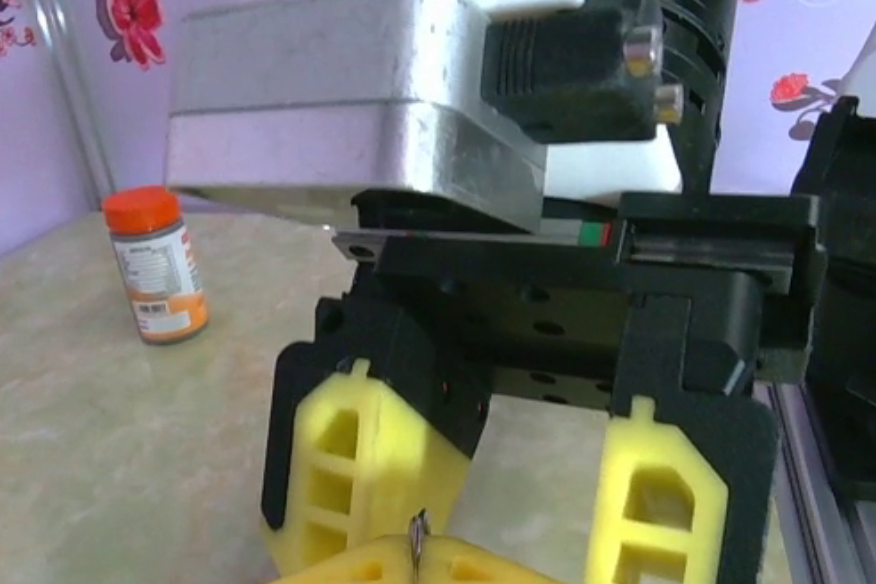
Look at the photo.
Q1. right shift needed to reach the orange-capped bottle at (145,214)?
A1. no

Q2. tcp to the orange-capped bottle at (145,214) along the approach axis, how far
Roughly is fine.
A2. Around 38 cm forward.

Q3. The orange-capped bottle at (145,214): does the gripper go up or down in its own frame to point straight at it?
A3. Move the gripper down.

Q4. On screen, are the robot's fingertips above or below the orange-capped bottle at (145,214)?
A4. In the 2D image, the robot's fingertips are below the orange-capped bottle at (145,214).

